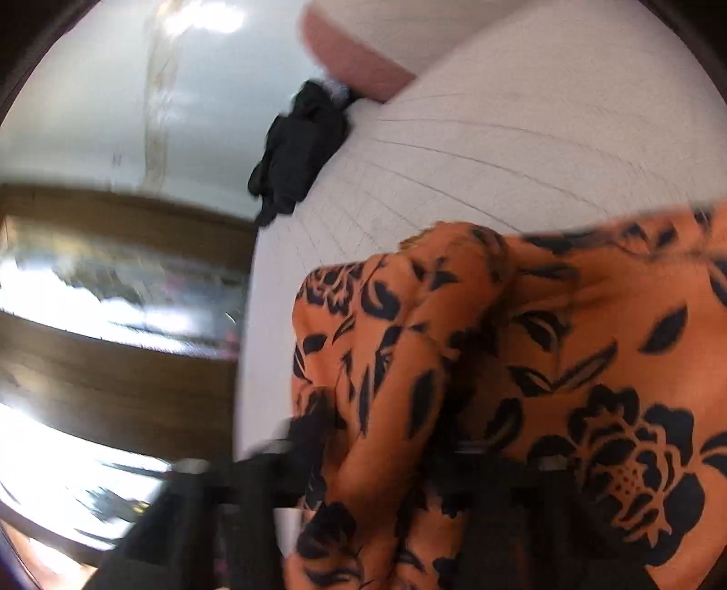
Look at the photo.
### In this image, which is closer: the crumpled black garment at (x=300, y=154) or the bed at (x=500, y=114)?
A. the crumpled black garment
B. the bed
B. the bed

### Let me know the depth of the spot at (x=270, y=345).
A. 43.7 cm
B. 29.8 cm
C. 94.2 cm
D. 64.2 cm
A. 43.7 cm

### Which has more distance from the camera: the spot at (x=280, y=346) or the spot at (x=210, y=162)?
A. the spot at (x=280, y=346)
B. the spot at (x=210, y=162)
B. the spot at (x=210, y=162)

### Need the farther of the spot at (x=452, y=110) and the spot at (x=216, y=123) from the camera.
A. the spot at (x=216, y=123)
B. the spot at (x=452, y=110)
A. the spot at (x=216, y=123)

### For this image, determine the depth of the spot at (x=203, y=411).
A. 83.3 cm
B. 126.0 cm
A. 83.3 cm

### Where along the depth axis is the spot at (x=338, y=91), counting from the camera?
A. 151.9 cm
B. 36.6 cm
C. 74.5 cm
B. 36.6 cm

